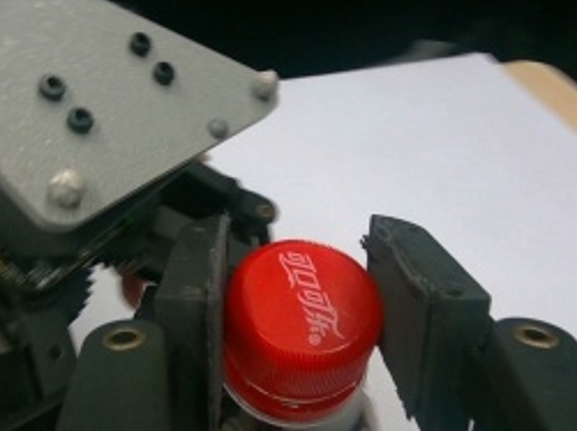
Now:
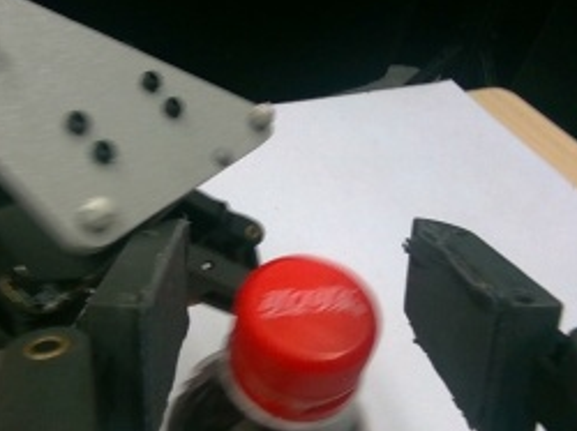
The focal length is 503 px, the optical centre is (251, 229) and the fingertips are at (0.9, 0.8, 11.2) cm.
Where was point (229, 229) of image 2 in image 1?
[240, 208]
